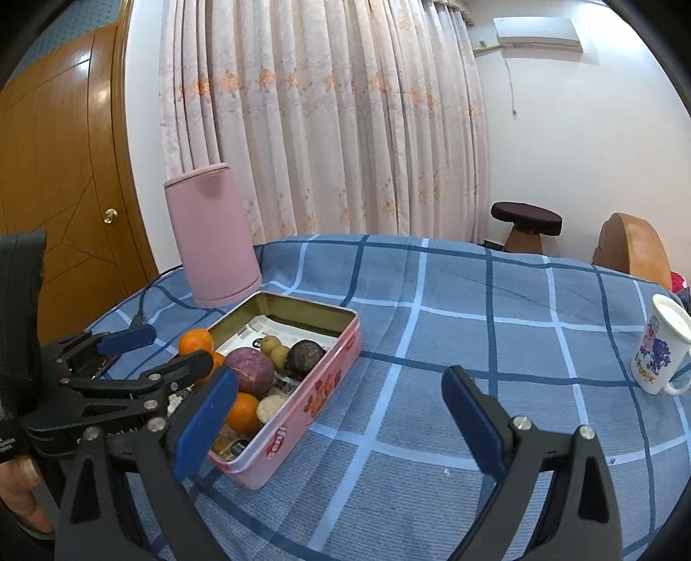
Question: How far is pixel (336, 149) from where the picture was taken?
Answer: Approx. 1129 millimetres

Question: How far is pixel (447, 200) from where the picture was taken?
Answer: Approx. 1819 millimetres

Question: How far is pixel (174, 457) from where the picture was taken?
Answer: Approx. 55 millimetres

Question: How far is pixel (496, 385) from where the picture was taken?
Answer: Approx. 218 millimetres

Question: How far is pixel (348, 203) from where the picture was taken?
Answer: Approx. 1316 millimetres

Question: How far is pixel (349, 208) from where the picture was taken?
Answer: Approx. 1330 millimetres

